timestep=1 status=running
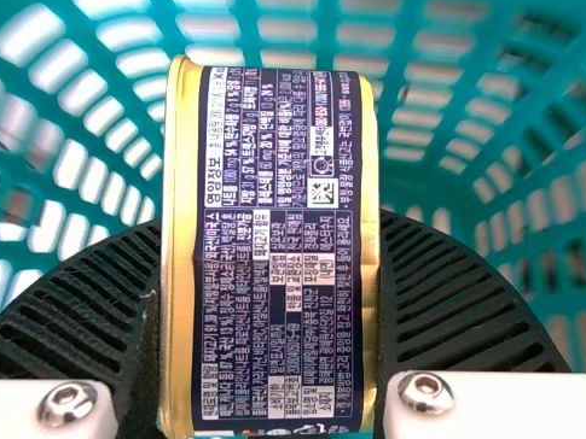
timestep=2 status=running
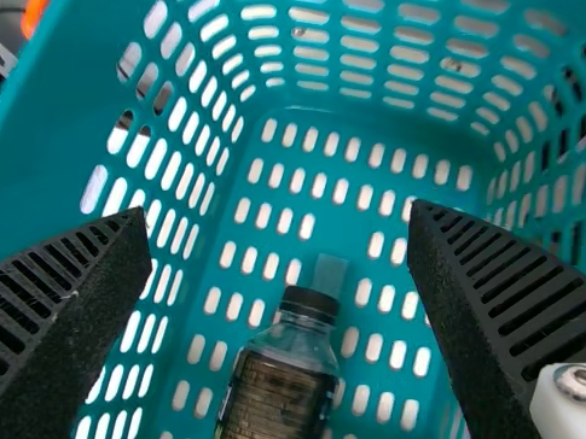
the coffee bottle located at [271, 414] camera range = 0.277 m
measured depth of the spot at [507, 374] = 0.076 m
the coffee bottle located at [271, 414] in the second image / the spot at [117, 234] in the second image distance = 0.196 m
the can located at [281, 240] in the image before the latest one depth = 0.105 m
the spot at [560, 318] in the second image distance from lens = 0.084 m
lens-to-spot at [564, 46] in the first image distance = 0.184 m
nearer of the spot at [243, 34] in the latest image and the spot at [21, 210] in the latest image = the spot at [21, 210] in the latest image
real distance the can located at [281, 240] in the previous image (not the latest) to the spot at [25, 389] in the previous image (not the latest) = 0.055 m
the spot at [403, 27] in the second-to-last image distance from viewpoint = 0.199 m
